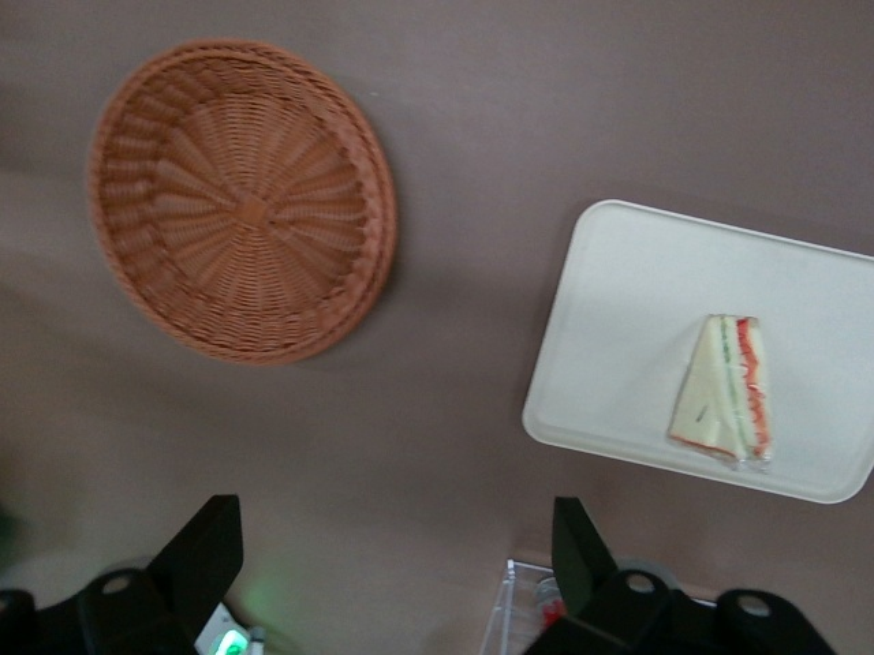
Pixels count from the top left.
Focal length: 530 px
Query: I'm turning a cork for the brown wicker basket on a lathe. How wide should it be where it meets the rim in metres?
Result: 0.27 m
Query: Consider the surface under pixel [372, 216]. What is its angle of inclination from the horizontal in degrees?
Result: 51 degrees
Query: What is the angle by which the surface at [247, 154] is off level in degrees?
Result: 3 degrees
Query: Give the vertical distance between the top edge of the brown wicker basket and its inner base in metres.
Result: 0.05 m
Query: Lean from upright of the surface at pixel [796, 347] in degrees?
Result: 90 degrees
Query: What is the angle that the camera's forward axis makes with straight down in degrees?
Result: 17 degrees
